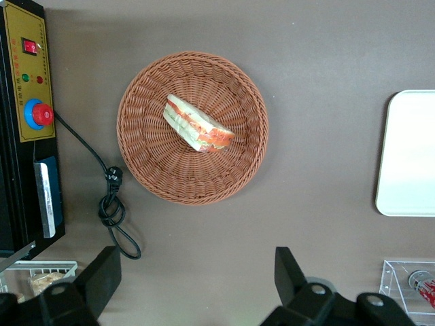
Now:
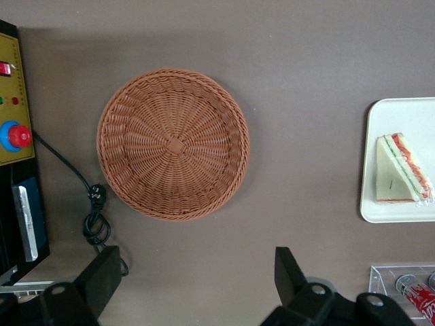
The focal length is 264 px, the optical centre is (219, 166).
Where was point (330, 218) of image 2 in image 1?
[345, 209]
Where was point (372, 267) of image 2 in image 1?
[385, 262]
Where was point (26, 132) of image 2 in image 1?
[48, 111]
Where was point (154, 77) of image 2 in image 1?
[176, 60]
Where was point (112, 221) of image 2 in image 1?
[127, 203]
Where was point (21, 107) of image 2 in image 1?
[44, 86]
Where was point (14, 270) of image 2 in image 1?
[32, 245]
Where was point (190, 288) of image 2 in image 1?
[201, 275]
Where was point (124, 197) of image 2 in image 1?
[141, 179]
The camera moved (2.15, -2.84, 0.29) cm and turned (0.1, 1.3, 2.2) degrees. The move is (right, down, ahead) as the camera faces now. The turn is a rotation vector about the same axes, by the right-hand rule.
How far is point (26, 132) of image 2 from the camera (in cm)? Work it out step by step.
Same point in image 1: (48, 111)
Lens distortion: small
Corrected for the turn = (48, 111) rotated by (-0.1, -1.3, -2.2) degrees = (37, 117)
Disparity in y = 117 - 132 = -15 px
Pixels from centre = 117 - 166 = -49 px
Depth = (focal length * move down - pixels from centre * move ahead) / disparity = (264 * (-2.84) - (-49) * 0.29) / (-15) = (-749.76 - (-14.21)) / (-15) = -735.55 / (-15) = 49.0 cm
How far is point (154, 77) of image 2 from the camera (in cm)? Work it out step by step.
Same point in image 1: (176, 60)
Lens distortion: small
Corrected for the turn = (176, 60) rotated by (-0.1, -1.3, -2.2) degrees = (166, 62)
Disparity in y = 62 - 77 = -15 px
Pixels from centre = 62 - 166 = -104 px
Depth = (focal length * move down - pixels from centre * move ahead) / disparity = (264 * (-2.84) - (-104) * 0.29) / (-15) = (-749.76 - (-30.16)) / (-15) = -719.6 / (-15) = 48.0 cm
